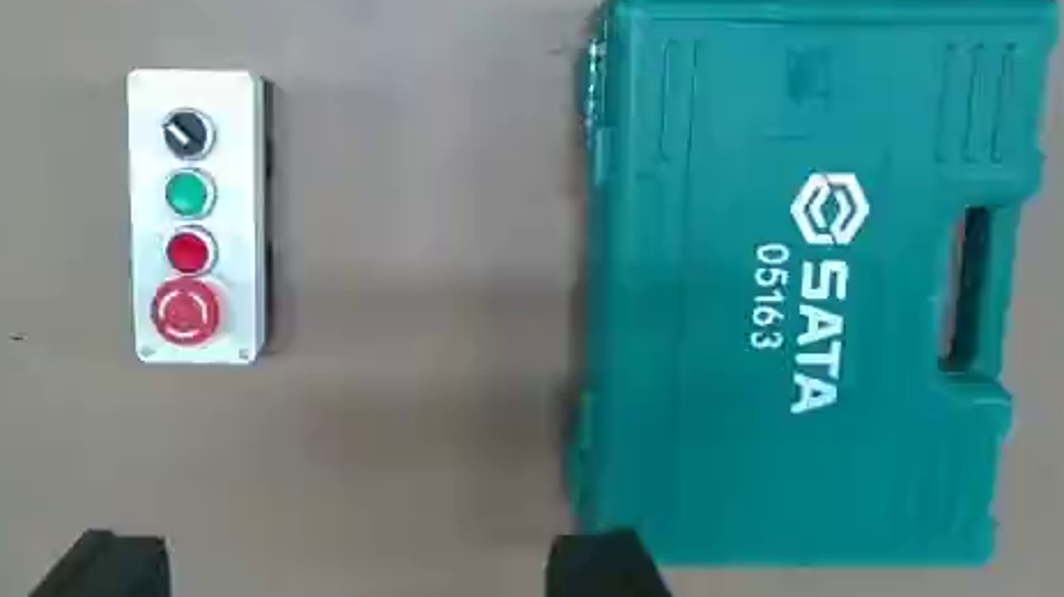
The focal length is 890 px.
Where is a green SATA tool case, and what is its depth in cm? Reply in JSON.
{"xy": [814, 161], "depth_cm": 49.5}
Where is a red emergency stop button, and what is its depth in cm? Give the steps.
Pixel: (187, 304)
Edges: (152, 312), (219, 312)
Size in the image = 219 - 152 = 67 px
Physical size: about 3.7 cm
Depth = focal length * physical size / size in the image = 890 * 3.7 / 67 = 49.1 cm
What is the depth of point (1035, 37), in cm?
48.3
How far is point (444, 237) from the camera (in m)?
0.576
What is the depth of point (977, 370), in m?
0.543
